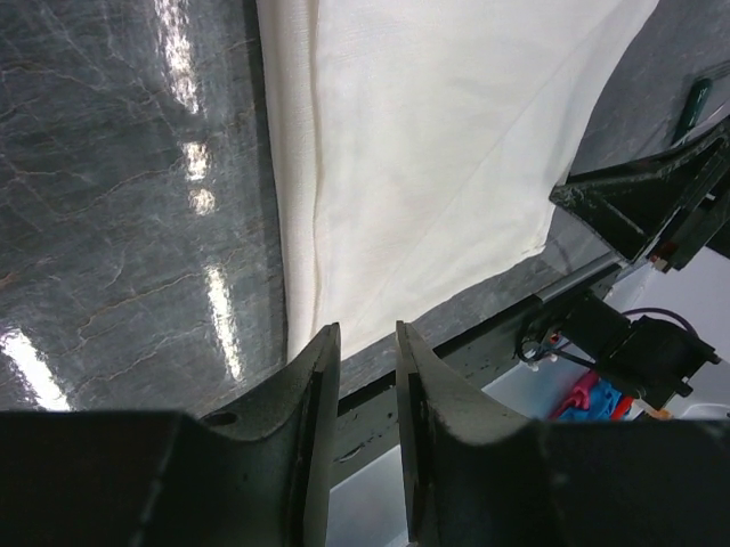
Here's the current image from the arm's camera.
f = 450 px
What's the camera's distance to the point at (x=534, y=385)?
68.8 cm
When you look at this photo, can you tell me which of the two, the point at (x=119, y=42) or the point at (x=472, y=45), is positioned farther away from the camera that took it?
the point at (x=472, y=45)
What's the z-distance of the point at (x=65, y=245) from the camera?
15.4 cm
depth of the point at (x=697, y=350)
44.8 cm
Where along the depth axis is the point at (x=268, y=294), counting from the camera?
23.0 cm
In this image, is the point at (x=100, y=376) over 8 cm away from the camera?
yes
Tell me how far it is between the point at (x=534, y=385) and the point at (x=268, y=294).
57.3 cm
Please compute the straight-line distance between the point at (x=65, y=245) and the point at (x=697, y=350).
53.4 cm
